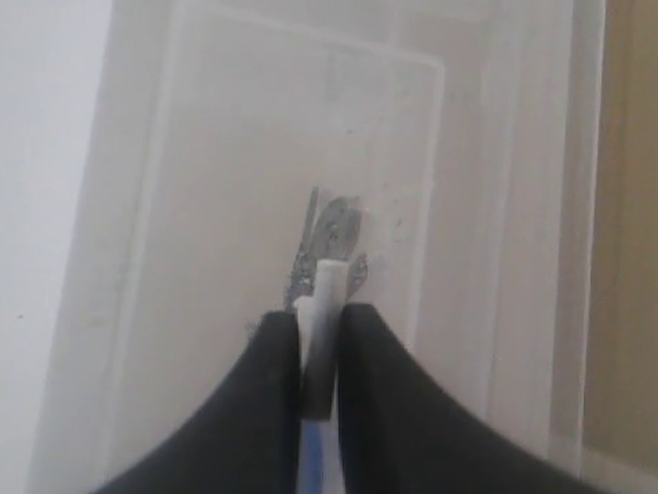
Query: What's the range from the camera to the surface at [193, 427]? Give it in cm.
Result: About 7.8 centimetres.
Query: Is the surface at [97, 474] located more distant from the camera compared to the surface at [394, 419]?
Result: Yes
Query: What's the depth to the surface at [287, 390]? Give it in cm.
Result: The camera is 9.2 centimetres from the surface at [287, 390].
Query: For this image, determine the depth of the surface at [386, 375]. Give it in cm.
Result: Approximately 8.9 centimetres.
Query: Tell me the distance between the camera and the surface at [270, 467]. Give it in cm.
Result: That's 6.9 centimetres.
